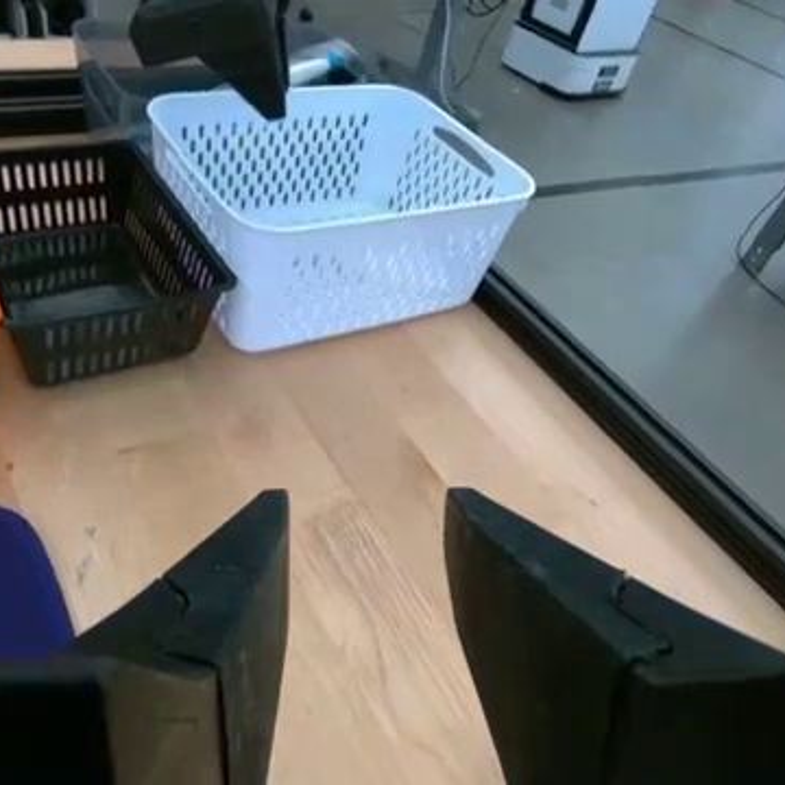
(1) Tell me how far the end effector's fingertips are from the dark basket seen at (110, 273).
Solution: 34.3 cm
(2) Is the gap between the fingertips and the white basket seen at (352, 199) smaller than 20 cm? (Y/N)
Solution: N
